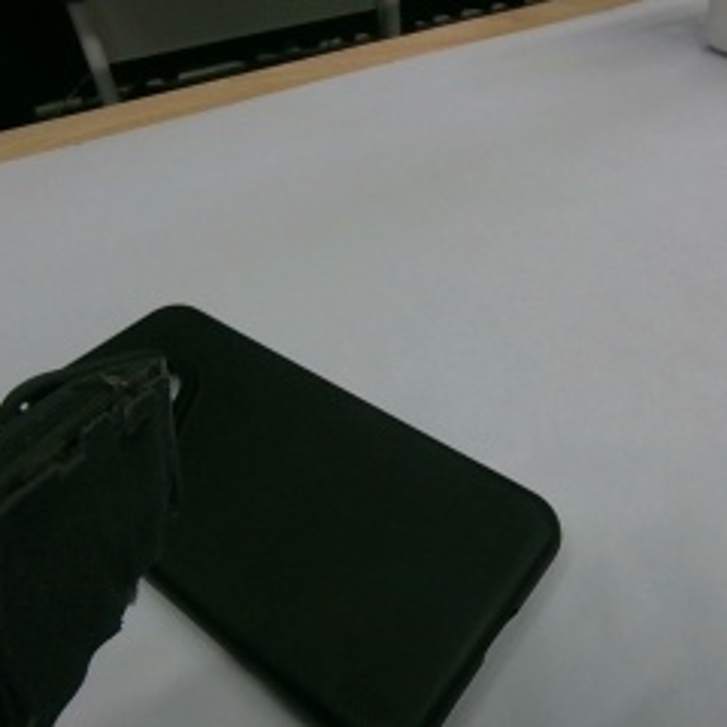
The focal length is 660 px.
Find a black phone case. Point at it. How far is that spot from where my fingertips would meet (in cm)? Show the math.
Where the fingertips would meet: at (496, 402), depth ≈ 11.2 cm
Black phone case: at (358, 552), depth ≈ 16.3 cm
Forward = object depth - fingertip depth = 16.3 - 11.2 = 5.1 cm
Right of the fingertips ≈ -2.9 cm
Down from the fingertips ≈ 4.0 cm
Distance = √(forward² + right² + down²) = √(5.1² + (-2.9)² + 4.0²) = 7.1 cm
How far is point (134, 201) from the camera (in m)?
0.304
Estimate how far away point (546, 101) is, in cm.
38.2
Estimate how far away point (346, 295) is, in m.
0.252
